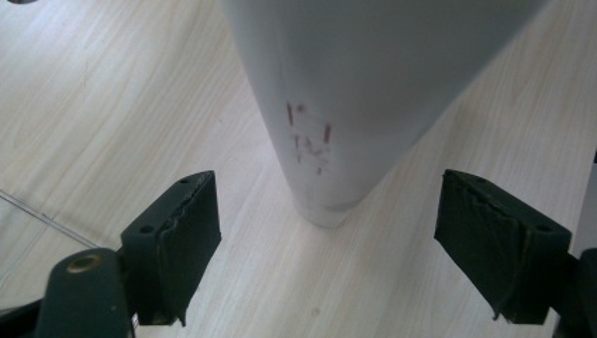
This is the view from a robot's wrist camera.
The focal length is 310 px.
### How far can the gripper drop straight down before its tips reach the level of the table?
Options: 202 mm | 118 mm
118 mm

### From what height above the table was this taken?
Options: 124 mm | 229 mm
229 mm

